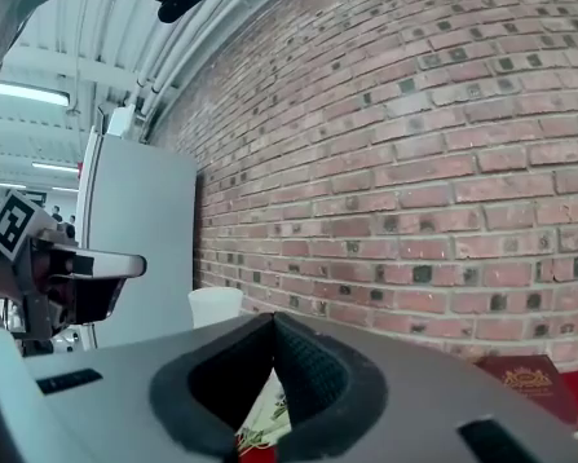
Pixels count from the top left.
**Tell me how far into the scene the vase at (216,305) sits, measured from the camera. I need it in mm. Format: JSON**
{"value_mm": 239}

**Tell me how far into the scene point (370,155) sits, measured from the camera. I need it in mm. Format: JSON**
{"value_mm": 469}

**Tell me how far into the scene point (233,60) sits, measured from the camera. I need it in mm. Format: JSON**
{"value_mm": 911}

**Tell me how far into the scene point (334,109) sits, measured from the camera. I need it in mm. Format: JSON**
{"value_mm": 529}

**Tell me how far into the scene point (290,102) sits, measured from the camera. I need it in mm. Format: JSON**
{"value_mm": 636}

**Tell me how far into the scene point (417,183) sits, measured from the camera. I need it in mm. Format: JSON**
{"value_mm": 402}

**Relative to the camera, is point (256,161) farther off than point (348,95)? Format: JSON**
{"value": true}

